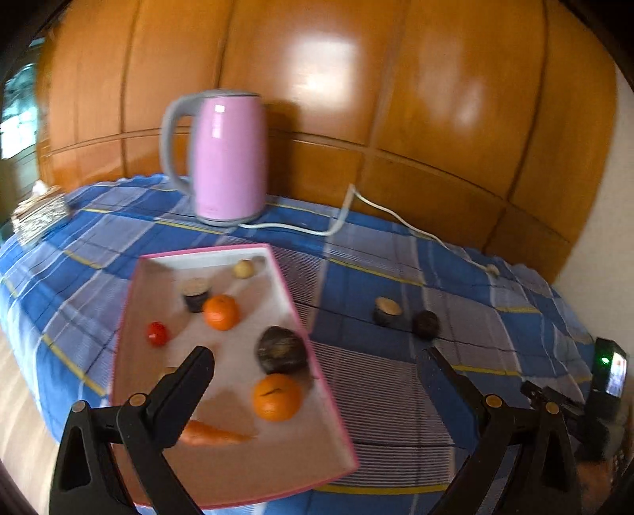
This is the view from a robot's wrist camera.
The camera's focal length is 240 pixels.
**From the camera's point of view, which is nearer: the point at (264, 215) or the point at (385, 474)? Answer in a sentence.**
Weighing the point at (264, 215) against the point at (385, 474) for camera distance, the nearer is the point at (385, 474).

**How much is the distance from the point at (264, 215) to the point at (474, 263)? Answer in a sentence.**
Taking depth into account, the point at (264, 215) and the point at (474, 263) are 46.5 centimetres apart.

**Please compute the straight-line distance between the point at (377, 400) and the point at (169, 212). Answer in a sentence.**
The estimated distance from the point at (169, 212) to the point at (377, 400) is 48.7 centimetres.

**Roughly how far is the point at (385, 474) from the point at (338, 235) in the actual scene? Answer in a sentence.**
The estimated distance from the point at (338, 235) to the point at (385, 474) is 38.2 centimetres.

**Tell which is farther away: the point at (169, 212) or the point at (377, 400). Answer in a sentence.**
Between the point at (169, 212) and the point at (377, 400), the one lying at greater depth is the point at (169, 212).

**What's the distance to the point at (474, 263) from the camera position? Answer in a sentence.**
From where the picture was taken, the point at (474, 263) is about 46.2 centimetres away.

